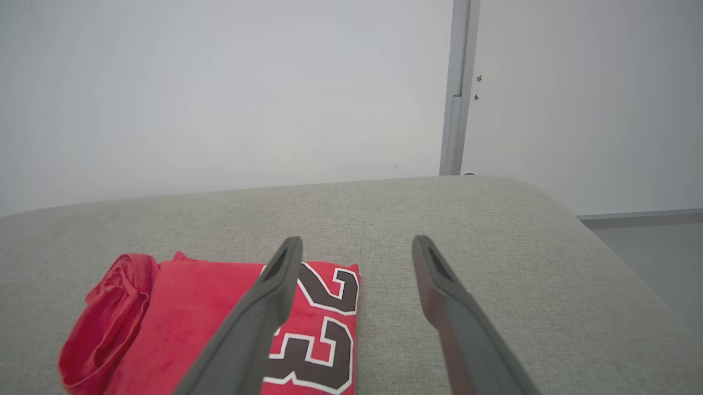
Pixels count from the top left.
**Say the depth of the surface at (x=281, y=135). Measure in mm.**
610 mm

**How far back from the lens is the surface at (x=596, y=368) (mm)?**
184 mm

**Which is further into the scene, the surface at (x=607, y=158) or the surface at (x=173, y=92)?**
the surface at (x=607, y=158)

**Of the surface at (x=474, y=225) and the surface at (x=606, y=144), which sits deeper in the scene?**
the surface at (x=606, y=144)

